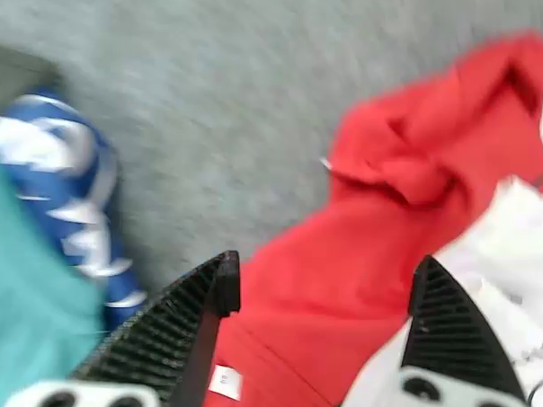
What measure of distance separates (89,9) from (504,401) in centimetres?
25.7

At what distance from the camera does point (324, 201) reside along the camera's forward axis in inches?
9.77

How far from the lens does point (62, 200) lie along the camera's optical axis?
0.192 m

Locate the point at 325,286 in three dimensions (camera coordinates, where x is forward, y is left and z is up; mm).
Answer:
(244, -32, -49)

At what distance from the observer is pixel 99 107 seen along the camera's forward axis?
0.228 m

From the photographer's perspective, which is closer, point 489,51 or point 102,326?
point 102,326

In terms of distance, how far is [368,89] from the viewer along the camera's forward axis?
0.254 m

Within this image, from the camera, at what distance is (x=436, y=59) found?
262mm

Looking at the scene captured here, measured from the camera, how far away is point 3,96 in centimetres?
21.3

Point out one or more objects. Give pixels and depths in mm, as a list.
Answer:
- blue patterned shirt [62,190]: 192 mm
- red shirt [385,217]: 249 mm

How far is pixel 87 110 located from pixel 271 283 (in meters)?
0.144

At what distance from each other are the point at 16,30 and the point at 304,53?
16.4cm

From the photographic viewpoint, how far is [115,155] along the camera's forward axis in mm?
229

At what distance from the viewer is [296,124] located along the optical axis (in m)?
0.246

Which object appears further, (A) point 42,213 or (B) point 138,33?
(B) point 138,33

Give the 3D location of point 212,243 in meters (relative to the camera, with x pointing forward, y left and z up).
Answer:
(0.237, 0.034, -0.023)

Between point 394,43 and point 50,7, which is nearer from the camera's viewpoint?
point 50,7

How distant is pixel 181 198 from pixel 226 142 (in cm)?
4.2
